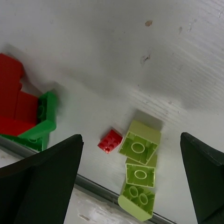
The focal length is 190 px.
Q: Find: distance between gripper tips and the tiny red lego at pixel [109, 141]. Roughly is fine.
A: 6 cm
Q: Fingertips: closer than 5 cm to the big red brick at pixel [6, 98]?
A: no
